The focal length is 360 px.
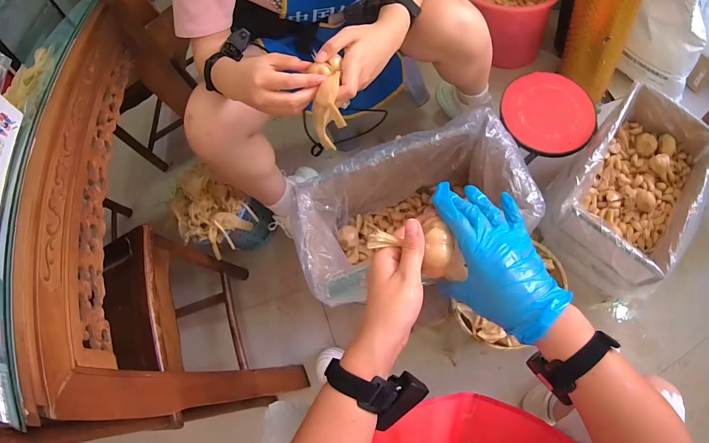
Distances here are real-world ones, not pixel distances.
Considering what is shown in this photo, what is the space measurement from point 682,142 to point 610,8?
359mm

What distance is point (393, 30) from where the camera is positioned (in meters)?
0.418

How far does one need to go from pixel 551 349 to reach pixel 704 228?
851 millimetres

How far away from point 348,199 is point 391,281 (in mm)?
465

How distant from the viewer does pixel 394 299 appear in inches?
12.37

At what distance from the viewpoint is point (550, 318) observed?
0.265 m

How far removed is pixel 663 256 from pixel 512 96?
48.1cm

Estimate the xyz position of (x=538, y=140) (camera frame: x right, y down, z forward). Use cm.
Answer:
(37.7, -16.6, 64.8)

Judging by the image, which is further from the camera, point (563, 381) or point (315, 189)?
point (315, 189)

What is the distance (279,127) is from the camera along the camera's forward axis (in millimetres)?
1064

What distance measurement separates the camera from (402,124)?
107.0cm

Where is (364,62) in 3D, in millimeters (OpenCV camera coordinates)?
(6, -185, 387)

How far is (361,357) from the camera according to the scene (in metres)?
0.303

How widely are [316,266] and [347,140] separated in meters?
0.527

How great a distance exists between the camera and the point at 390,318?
12.20 inches

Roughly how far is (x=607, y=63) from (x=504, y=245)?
28.92 inches

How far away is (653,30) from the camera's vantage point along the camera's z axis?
22.92 inches

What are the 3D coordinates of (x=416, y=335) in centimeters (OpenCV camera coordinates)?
(14.1, 28.0, 82.9)

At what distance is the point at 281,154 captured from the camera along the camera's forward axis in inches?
43.09
